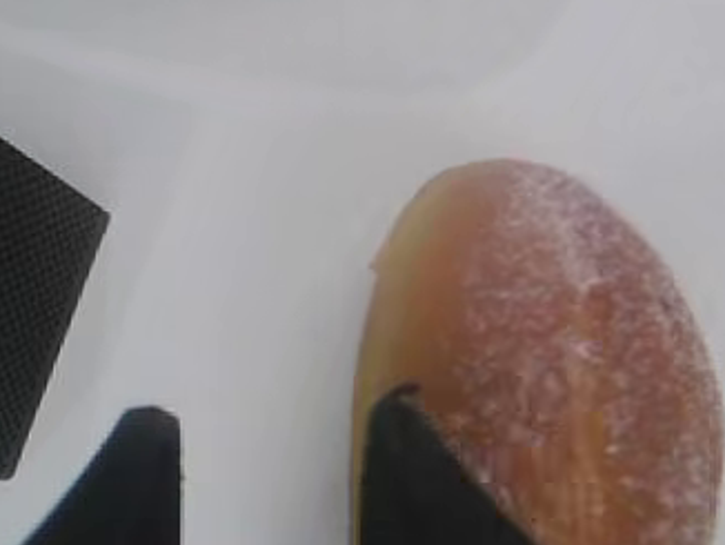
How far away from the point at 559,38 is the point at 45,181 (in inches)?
5.03

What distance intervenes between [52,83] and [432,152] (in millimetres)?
103

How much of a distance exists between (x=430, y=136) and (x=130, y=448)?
0.175 metres

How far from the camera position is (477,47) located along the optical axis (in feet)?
0.890

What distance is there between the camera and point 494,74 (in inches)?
10.60

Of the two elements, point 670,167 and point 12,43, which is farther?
point 12,43

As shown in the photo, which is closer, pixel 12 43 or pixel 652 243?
pixel 652 243

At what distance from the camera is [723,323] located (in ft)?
0.827

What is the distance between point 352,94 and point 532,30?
1.82 inches

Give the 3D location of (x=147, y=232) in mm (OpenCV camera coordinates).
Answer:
(-54, -10, 272)

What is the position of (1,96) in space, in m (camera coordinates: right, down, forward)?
(-0.097, -0.047, 0.285)

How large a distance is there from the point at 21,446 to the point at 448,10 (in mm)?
151

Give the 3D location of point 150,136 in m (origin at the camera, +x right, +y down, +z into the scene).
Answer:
(-0.055, -0.035, 0.277)

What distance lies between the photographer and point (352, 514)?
0.247 metres

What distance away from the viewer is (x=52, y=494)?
26.2 centimetres

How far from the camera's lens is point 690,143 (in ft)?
0.855

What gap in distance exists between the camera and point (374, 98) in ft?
0.891

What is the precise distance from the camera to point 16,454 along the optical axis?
263 mm

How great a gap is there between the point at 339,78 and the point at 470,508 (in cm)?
19.0

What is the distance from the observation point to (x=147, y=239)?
0.891ft
